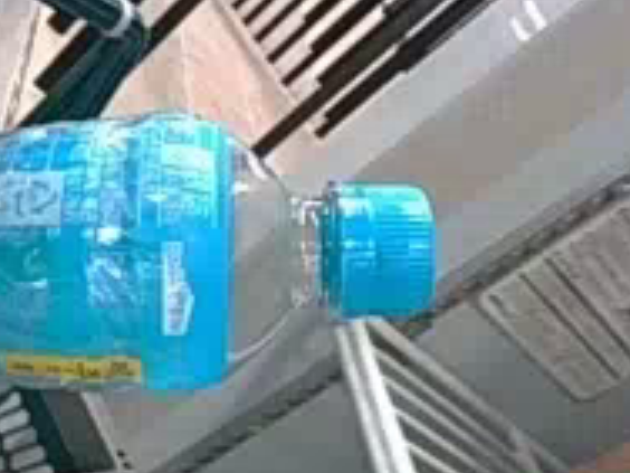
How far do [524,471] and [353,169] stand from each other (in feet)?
0.690

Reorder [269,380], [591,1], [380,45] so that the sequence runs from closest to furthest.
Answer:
[591,1] → [269,380] → [380,45]

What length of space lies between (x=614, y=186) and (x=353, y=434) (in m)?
0.199

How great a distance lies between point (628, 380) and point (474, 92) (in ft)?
0.774

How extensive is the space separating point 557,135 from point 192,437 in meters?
0.248

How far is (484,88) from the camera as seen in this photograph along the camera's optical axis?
0.305 m

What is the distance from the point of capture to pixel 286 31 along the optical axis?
365.7cm

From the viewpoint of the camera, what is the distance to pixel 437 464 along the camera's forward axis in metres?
0.320

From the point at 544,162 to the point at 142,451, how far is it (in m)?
0.264

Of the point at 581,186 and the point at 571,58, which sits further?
the point at 581,186

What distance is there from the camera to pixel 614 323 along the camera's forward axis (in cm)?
41.4

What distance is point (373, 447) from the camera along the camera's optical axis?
288mm

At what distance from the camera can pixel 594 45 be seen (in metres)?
0.300

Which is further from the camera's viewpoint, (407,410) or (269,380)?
(269,380)

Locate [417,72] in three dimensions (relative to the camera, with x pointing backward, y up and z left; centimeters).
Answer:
(-32.5, 7.1, -4.3)

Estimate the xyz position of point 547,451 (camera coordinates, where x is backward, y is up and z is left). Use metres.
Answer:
(-0.475, -0.135, -0.144)

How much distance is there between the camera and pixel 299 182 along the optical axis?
0.335 meters

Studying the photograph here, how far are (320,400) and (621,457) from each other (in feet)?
0.529

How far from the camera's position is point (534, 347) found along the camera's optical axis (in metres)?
0.414

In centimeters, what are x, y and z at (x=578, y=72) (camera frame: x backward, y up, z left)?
(-30.7, 6.5, -10.3)

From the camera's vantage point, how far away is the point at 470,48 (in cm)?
31.1

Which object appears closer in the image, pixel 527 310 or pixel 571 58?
pixel 571 58

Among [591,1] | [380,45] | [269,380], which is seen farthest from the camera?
[380,45]
